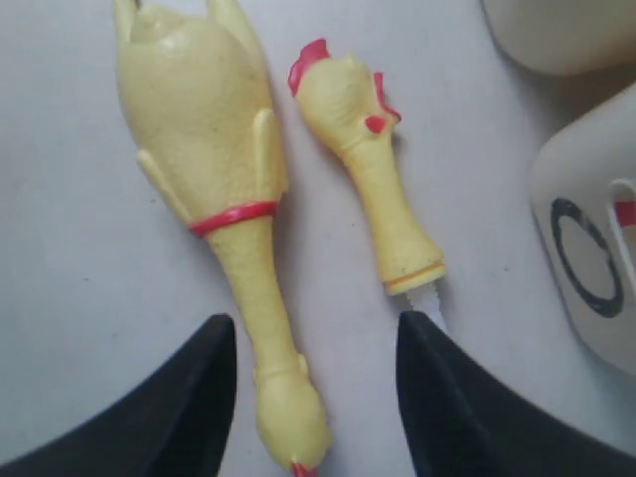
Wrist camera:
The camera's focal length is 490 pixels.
Point <490, 400> and point <292, 310>: which of them is farther from the lens? Tell me briefly. Farther: point <292, 310>
At what distance from the camera does point <309, 293> appear? Roughly is fine. Answer in a sentence. The camera is 0.31 metres from point <309, 293>.
Compute the depth of point <481, 260> in camera coordinates. Roughly is fine. Tell me briefly. 0.31 metres, roughly.
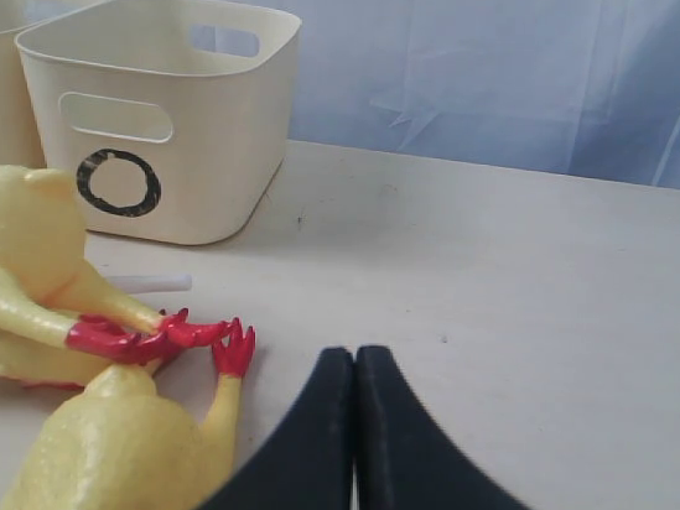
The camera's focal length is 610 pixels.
Point <467, 426> and point <16, 224>: which of them is farther from the lens? Tell me briefly. Farther: point <467, 426>
At what distance from the camera does point <565, 22> appear? Roughly is fine. Answer in a sentence. The camera is 0.70 metres from point <565, 22>.
Compute the depth of point <1, 425> in camera coordinates. Roughly is fine. Tell me briefly. 0.34 metres, roughly.
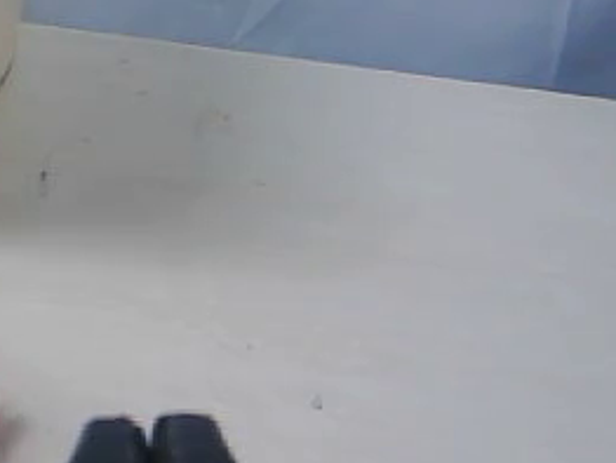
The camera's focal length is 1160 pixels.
At what distance from the camera does point <125, 356> appear? Roughly is fine. Answer in a sentence. The camera is 0.44 metres from point <125, 356>.
Compute the depth of point <259, 323> in camera coordinates. Roughly is fine. Tell me briefly. 0.47 metres, roughly.
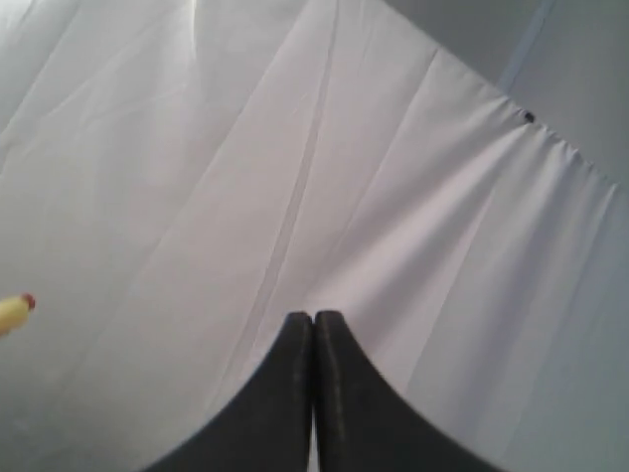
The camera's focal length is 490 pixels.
At what distance from the camera does point <551, 422> appear? Roughly is fine. Answer in a sentence. The camera is 1.04 metres from point <551, 422>.
Compute the depth of point <35, 48> in camera coordinates. Roughly is fine. Tell me briefly. 0.74 metres, roughly.
